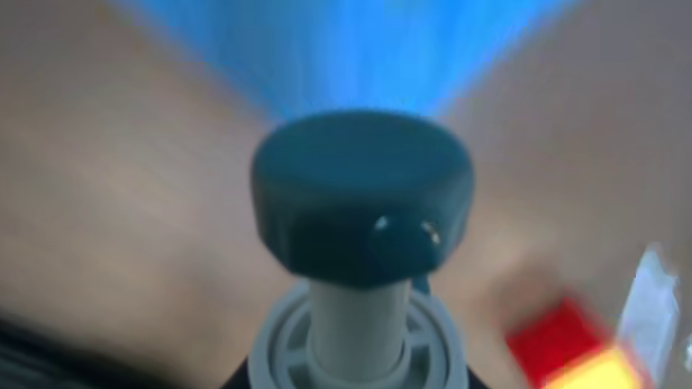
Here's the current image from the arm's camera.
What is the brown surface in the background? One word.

Table

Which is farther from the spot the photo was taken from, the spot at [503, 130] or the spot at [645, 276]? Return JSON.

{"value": "spot at [645, 276]"}

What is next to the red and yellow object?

A whitish, blurry object is next to it.

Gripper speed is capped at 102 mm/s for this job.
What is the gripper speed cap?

The gripper speed is capped at 102 mm/s.

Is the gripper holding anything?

Nothing that can be clearly seen.

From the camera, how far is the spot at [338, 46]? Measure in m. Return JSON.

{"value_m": 0.214}

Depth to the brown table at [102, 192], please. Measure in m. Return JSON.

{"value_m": 0.235}

